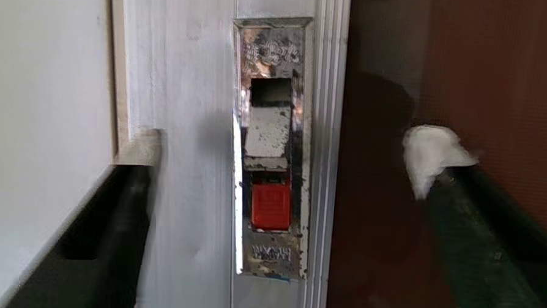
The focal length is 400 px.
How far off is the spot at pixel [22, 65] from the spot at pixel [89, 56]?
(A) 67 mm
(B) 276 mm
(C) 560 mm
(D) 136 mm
A
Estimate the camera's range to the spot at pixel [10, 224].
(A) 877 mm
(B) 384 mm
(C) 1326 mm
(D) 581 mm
B
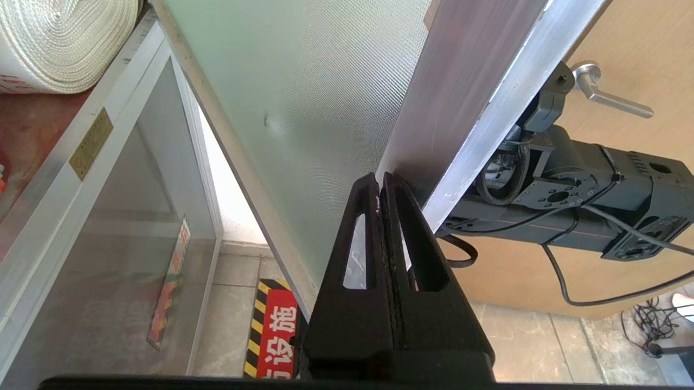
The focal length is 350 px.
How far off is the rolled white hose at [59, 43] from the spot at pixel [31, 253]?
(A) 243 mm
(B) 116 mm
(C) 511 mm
A
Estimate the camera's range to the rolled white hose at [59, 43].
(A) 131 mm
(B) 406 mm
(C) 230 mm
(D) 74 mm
B
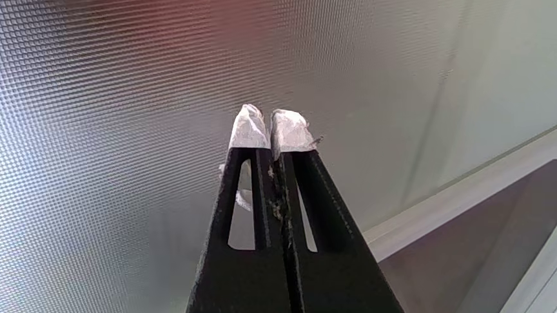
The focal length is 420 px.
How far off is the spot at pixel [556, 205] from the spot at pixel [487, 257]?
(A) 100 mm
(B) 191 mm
A
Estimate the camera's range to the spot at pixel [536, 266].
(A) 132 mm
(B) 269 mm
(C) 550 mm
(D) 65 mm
C
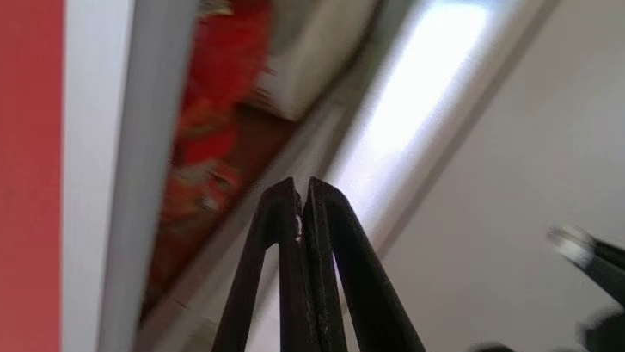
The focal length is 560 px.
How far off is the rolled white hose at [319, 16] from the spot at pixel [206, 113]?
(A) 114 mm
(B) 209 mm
B
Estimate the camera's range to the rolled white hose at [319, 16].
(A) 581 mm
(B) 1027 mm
A
